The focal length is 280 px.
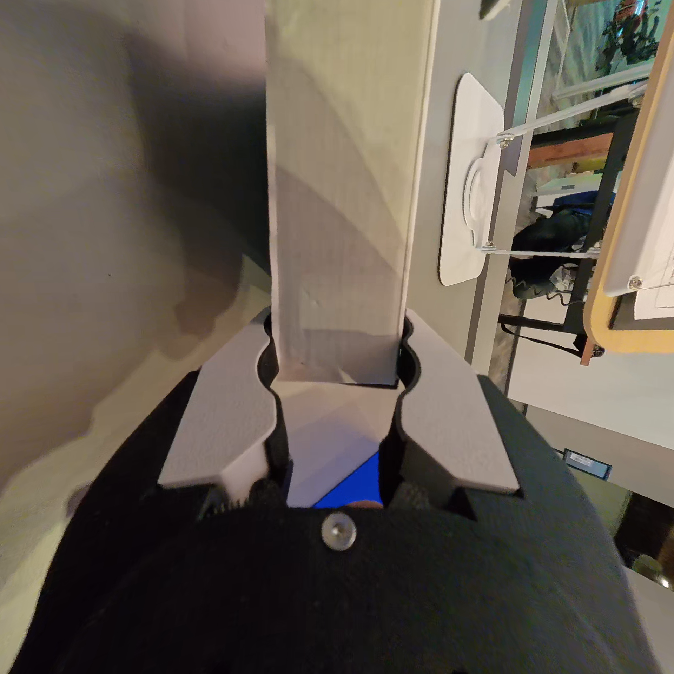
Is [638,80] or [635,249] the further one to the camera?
[638,80]

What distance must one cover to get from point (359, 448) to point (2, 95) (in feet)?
1.061

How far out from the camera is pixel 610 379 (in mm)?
3648

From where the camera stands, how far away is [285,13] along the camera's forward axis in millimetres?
83

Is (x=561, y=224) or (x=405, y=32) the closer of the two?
(x=405, y=32)

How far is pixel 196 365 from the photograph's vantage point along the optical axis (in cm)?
15.9

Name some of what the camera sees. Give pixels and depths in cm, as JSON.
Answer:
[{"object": "white mailer box", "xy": [339, 182], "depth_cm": 9.5}, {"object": "wood-rimmed board", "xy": [602, 289], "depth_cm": 28.2}]

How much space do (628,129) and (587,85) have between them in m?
2.963

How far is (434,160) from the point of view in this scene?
295 millimetres

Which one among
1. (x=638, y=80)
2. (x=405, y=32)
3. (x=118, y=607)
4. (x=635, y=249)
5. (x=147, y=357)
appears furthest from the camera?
(x=638, y=80)

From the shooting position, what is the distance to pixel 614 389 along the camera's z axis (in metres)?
3.653

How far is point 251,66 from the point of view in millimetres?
147

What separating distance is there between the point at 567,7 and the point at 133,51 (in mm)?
4695

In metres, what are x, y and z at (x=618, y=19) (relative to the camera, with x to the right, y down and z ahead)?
(3.911, -4.419, 3.935)

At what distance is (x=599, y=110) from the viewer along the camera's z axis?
11.260 ft

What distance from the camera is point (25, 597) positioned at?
12.4cm

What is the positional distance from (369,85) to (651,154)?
1.013 feet

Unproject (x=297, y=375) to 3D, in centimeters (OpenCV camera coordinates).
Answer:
(-1.6, 1.6, 11.7)
